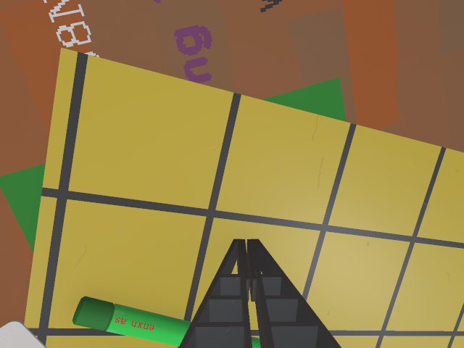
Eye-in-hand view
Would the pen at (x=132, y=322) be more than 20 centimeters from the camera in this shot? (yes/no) No
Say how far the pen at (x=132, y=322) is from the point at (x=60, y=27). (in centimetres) 11.4 centimeters
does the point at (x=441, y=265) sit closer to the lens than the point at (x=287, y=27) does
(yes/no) No
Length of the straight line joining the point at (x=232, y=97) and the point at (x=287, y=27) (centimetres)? 3.7 centimeters
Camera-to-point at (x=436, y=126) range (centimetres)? 16.5 centimeters
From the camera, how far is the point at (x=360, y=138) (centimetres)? 15.3 centimeters
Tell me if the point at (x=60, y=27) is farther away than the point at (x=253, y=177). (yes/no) No
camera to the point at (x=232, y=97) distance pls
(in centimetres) 13.1 centimeters
